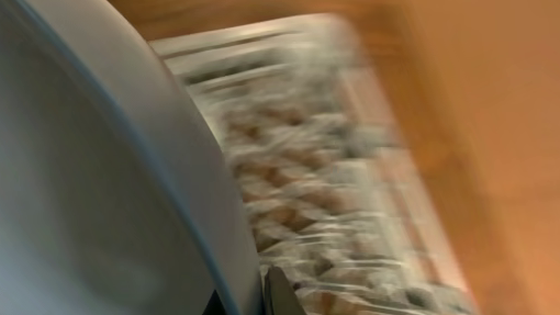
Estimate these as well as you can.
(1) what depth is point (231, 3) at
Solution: ~0.466 m
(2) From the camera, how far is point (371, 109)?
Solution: ~0.394 m
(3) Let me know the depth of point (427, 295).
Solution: ~0.414 m
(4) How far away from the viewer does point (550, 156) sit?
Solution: ~0.482 m
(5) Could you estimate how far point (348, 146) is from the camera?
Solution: ~0.430 m
